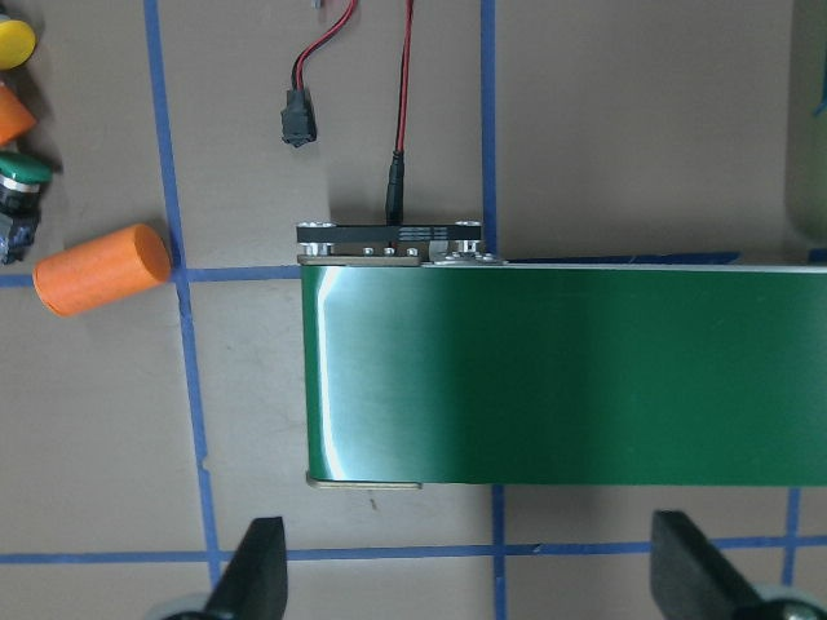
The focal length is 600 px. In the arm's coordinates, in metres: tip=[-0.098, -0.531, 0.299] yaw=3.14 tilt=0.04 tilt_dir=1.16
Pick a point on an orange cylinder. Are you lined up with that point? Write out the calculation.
Orange cylinder: pixel (116, 265)
Going straight down, the gripper lands at: (444, 346)
Gap right in the picture ~ -0.229 m
Gap up in the picture ~ 0.056 m
Picture right, in the arm's axes = (cos(yaw), sin(yaw)) = (cos(3.14), sin(3.14)) = (-1.000, 0.002)
Picture up, in the arm's axes = (-sin(yaw), cos(yaw)) = (-0.002, -1.000)
Move = gap right * picture right + gap up * picture up = -0.229 * (-1.000, 0.002) + 0.056 * (-0.002, -1.000) = (0.229, -0.056) m
Goal = tip + move = (-0.098, -0.531) + (0.229, -0.056) = (0.131, -0.587) m
Distance to move = sqrt(0.229**2 + (-0.056)**2) = 0.236 m
Lined up (within 0.02 m)? 0.236 >= 0.02, so no
